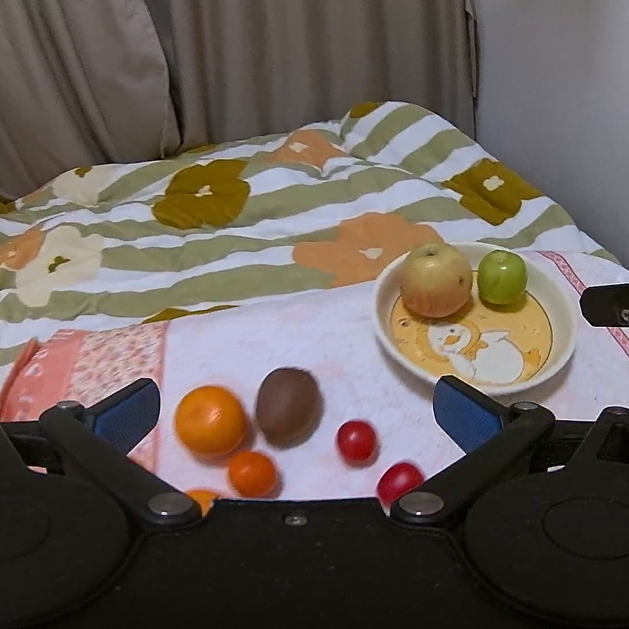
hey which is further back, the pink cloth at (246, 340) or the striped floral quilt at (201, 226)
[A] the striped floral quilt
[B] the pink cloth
A
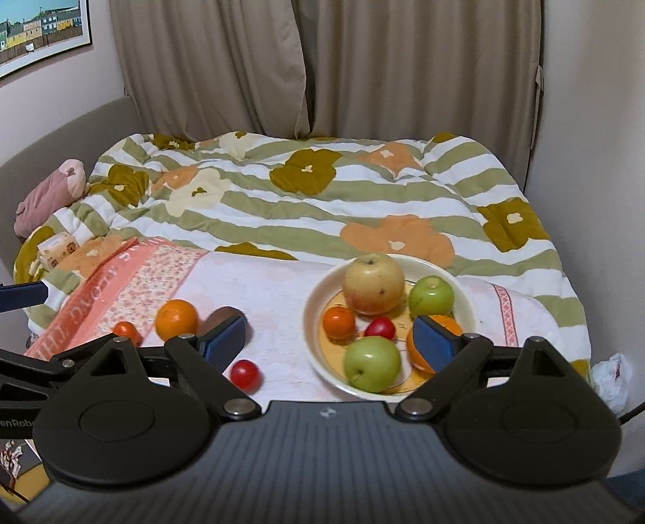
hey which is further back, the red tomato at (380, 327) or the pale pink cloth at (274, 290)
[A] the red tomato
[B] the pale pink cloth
B
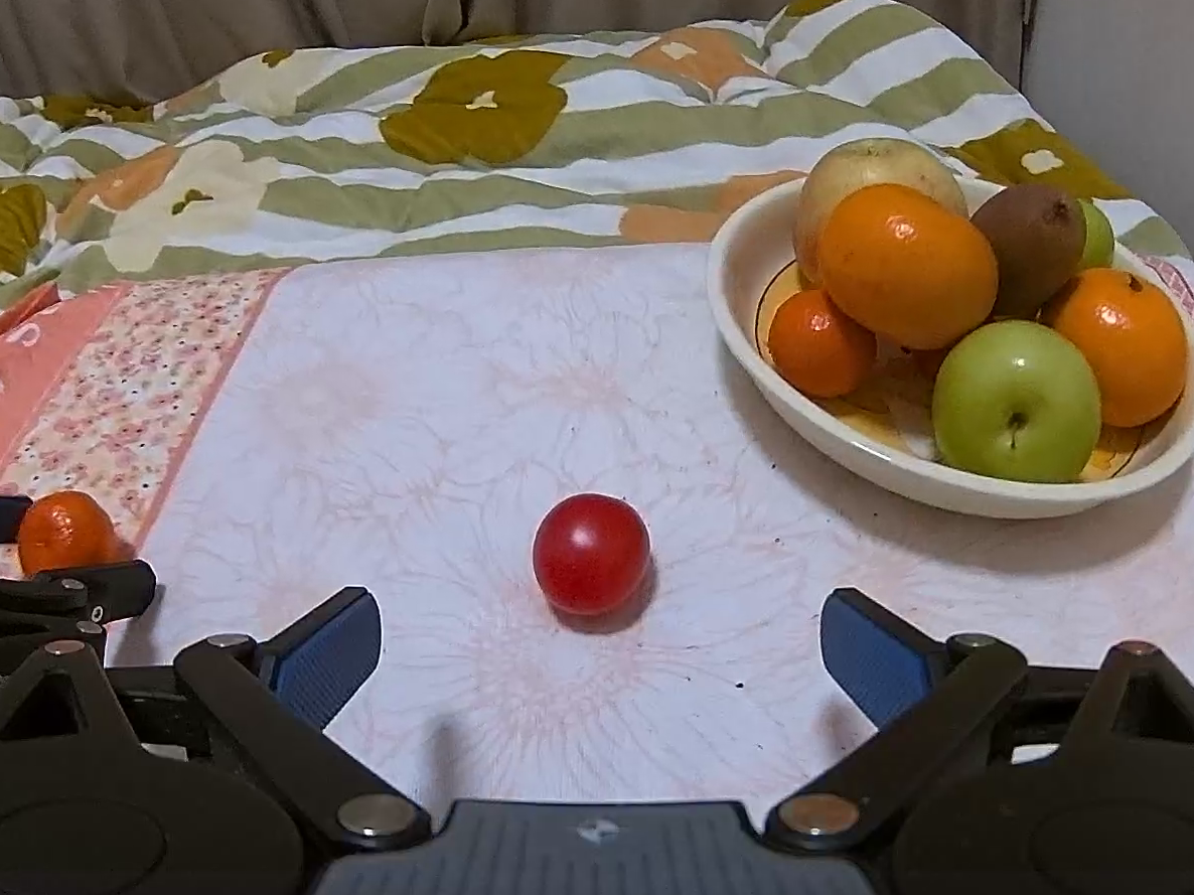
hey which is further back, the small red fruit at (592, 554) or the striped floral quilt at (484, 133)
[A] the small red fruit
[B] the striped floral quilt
B
